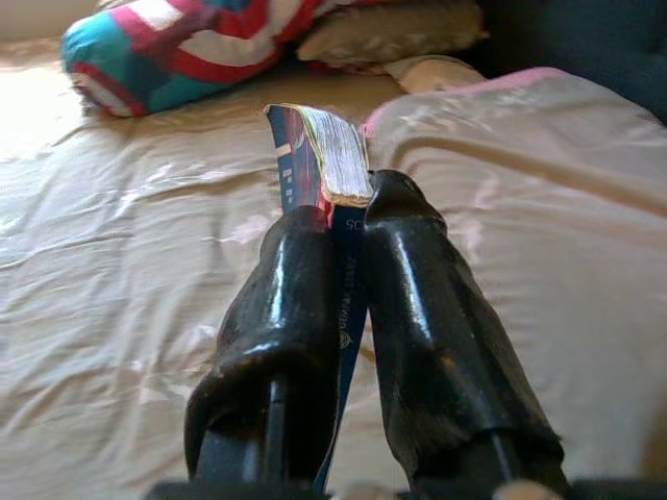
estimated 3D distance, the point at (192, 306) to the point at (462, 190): 0.363 meters
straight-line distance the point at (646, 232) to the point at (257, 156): 0.573 meters
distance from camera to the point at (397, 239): 0.070 meters
